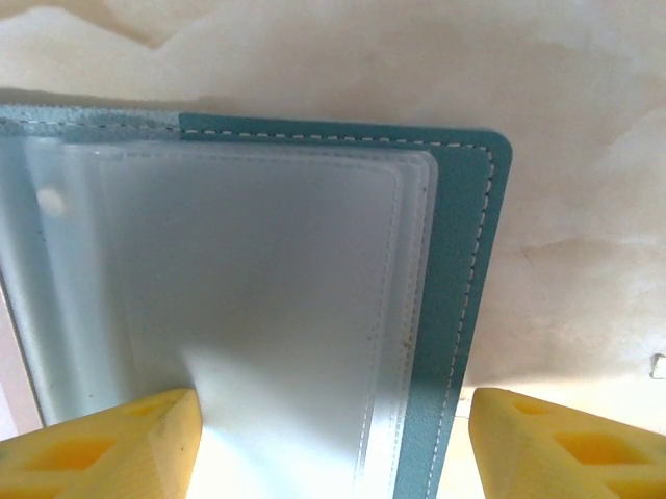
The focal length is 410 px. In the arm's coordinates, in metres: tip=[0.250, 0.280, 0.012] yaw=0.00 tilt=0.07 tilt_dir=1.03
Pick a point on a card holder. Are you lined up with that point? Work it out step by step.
Card holder: at (269, 267)
Spot straight below the gripper: (335, 407)
Gap right in the picture ≈ -0.013 m
Gap up in the picture ≈ 0.035 m
Picture right, in the arm's axes = (cos(yaw), sin(yaw)) = (cos(0.00), sin(0.00)) = (1.000, 0.000)
Picture up, in the arm's axes = (-sin(yaw), cos(yaw)) = (0.000, 1.000)
Move = gap right × picture right + gap up × picture up = -0.013 × (1.000, 0.000) + 0.035 × (0.000, 1.000) = (-0.013, 0.035) m
Goal = tip + move = (0.250, 0.280) + (-0.013, 0.035) = (0.237, 0.315) m
Distance to move = √((-0.013)² + 0.035²) = 0.037 m
Lined up (within 0.02 m)? 0.037 ≥ 0.02, so no
